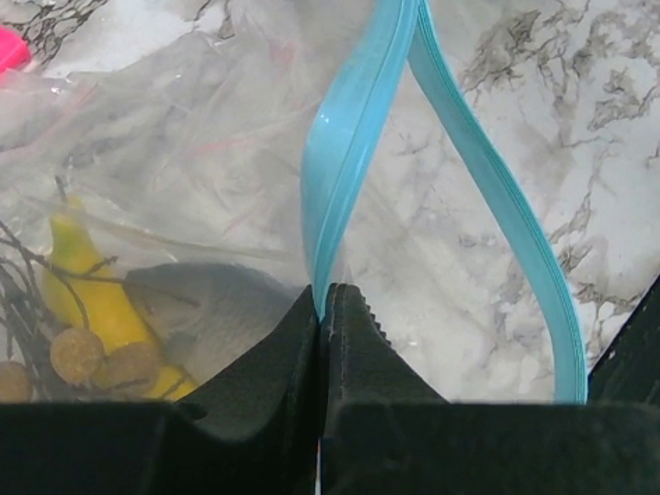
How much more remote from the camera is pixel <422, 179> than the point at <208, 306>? Something like 71 millimeters.
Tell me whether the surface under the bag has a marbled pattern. Yes, the surface has a white and grey marbled pattern.
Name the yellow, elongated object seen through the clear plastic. It looks like a banana.
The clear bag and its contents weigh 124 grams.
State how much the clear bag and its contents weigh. The clear bag and its contents weigh 124 grams.
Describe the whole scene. A dark gripper holds the blue zip edge of a clear plastic bag over a white and grey marbled surface. Inside the bag are a yellow banana-like object, some brown round items with thin dark stems, and a grey object. A bit of bright pink shows at the upper left edge.
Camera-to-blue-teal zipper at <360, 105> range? That's 127 millimeters.
